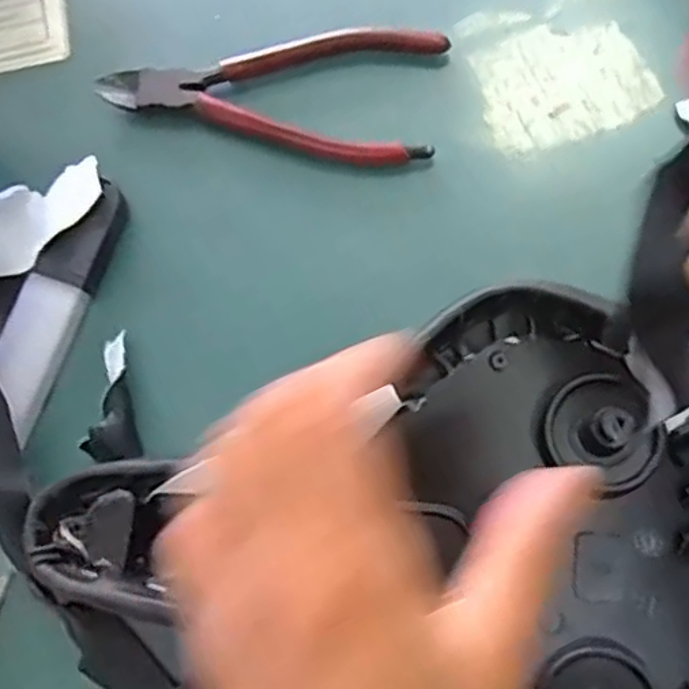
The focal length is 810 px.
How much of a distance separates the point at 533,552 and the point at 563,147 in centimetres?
20.4

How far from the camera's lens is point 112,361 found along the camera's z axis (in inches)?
13.78

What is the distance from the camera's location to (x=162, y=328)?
1.177 ft

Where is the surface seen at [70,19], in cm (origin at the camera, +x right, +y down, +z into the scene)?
(-13.0, -15.6, 40.0)

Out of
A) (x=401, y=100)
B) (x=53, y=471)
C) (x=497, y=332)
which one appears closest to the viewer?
(x=497, y=332)

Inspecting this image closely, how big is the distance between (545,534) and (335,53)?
0.850ft

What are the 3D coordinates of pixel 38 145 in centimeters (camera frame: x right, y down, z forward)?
(-13.8, -9.1, 38.1)

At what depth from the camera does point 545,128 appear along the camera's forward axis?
353 millimetres

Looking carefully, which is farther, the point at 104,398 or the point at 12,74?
the point at 12,74

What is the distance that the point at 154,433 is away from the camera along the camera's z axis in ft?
1.142

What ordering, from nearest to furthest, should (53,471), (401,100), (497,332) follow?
(497,332)
(53,471)
(401,100)

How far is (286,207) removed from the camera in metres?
0.365

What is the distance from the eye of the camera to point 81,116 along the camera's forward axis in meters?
0.380

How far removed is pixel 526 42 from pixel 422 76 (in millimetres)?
49

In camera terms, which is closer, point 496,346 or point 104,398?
point 496,346

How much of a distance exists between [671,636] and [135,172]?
28.7 cm

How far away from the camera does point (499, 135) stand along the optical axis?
36.0 centimetres

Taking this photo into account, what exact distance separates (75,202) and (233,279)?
74 mm

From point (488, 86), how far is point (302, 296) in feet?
0.419

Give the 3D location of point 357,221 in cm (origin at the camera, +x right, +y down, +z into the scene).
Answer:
(0.7, -5.5, 36.4)

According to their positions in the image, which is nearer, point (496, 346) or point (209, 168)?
point (496, 346)

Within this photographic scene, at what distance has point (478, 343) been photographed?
277 millimetres

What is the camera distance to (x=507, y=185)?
35.6cm
